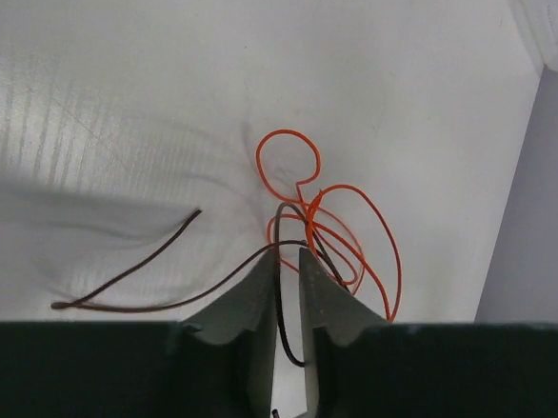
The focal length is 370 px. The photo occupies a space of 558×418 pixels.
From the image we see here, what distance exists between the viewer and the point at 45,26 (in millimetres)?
120

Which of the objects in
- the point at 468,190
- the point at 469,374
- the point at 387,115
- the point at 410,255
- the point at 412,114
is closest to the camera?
the point at 469,374

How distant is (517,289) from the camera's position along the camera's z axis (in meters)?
0.689

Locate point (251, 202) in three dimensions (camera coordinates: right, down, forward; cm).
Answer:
(-1.4, -0.4, 20.1)

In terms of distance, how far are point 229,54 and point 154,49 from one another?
37mm

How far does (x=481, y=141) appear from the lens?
1.556 ft

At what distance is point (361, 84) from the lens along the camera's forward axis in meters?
0.253

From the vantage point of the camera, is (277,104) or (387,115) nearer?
(277,104)

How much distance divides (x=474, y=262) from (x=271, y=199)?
1.594 feet

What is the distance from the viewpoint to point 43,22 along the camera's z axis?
4.72 inches

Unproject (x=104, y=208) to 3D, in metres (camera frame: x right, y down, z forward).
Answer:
(-0.067, 0.000, 0.145)

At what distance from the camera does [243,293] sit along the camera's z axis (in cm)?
9.6

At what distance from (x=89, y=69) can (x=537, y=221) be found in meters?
0.782

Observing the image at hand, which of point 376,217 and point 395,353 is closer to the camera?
point 395,353

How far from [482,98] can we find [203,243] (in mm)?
413

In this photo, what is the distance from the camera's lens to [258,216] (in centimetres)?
20.7

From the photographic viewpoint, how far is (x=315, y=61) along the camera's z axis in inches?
8.47
